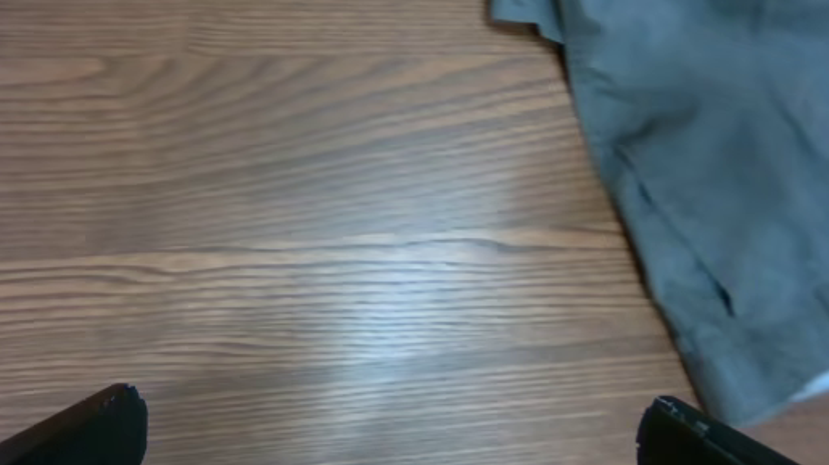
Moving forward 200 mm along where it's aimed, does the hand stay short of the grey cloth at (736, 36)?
yes

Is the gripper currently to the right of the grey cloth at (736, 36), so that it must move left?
no

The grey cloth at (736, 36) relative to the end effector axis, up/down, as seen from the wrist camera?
32 mm up

